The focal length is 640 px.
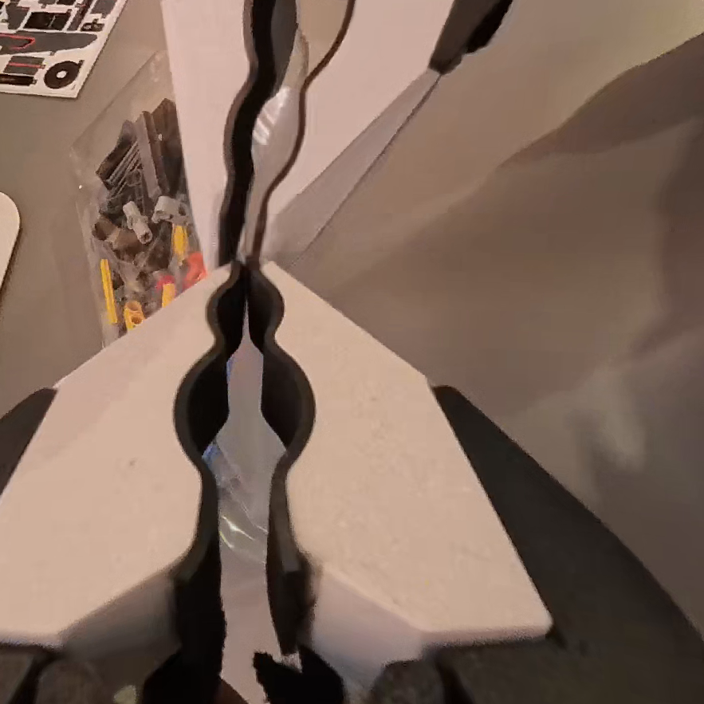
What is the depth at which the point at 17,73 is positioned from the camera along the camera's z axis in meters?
0.378

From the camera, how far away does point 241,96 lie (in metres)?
0.136

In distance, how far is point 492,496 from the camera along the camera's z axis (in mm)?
82

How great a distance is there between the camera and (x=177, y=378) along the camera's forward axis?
0.094m

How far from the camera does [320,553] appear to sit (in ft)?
0.236

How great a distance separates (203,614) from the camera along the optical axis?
25.2 cm

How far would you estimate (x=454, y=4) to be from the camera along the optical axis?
12.6 centimetres

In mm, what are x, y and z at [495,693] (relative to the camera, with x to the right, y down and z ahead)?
(12, 31, 63)

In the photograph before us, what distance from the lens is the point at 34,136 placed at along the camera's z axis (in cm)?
35.9

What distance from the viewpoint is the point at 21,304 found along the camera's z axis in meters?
0.316
